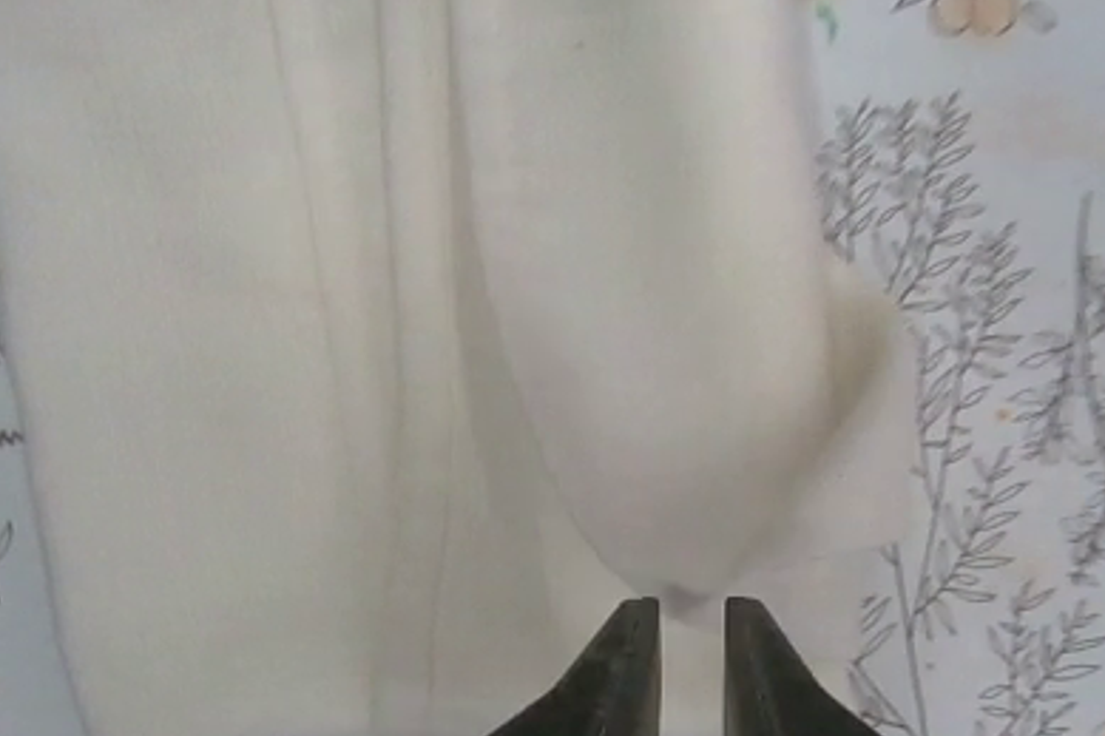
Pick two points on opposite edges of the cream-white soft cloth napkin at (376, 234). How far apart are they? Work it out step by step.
Actual span ≈ 17.0 cm
Opposite edges: (6, 330), (806, 123)
Span in pixels = √((806 - 6)² + (330 - 123)²) = 826 px
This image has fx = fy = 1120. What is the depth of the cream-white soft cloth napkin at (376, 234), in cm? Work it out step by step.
Depth = focal length × actual span / span in pixels = 1120 × 17.0 / 826 = 23.1 cm
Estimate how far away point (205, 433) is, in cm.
23.2
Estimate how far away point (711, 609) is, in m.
0.224
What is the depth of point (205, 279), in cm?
22.8
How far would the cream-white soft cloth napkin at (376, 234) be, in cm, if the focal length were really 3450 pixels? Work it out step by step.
Depth = focal length × actual span / span in pixels = 3450 × 17.0 / 826 = 71.0 cm
